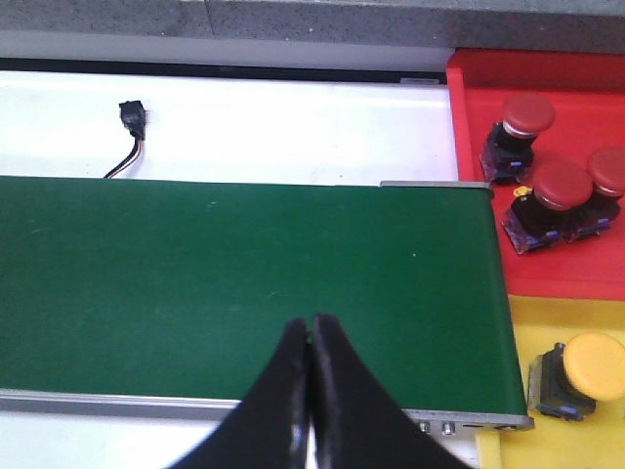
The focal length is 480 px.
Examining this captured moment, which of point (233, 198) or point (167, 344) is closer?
point (167, 344)

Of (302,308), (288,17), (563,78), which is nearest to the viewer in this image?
(302,308)

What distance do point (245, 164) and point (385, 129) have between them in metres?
0.14

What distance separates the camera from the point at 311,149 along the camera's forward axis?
0.44 metres

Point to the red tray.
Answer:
[547, 88]

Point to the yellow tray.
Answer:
(547,323)

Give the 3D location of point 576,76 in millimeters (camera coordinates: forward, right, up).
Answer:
(448, 247, 135)

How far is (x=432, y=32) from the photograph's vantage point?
1.364 feet

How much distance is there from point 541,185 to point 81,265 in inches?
12.13

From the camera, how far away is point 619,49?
0.41 meters

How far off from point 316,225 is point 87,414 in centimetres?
19.9

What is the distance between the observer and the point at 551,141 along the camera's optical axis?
17.18 inches

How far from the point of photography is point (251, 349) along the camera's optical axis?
28.2cm

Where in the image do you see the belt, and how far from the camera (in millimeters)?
(194, 274), 307 millimeters

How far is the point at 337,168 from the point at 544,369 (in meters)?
0.23

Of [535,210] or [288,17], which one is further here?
[288,17]

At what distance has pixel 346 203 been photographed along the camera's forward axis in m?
0.33

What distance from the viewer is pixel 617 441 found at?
31.1cm

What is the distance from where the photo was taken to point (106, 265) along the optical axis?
31.2 cm

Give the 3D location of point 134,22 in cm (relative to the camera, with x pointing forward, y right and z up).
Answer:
(43.3, -15.6, 17.9)
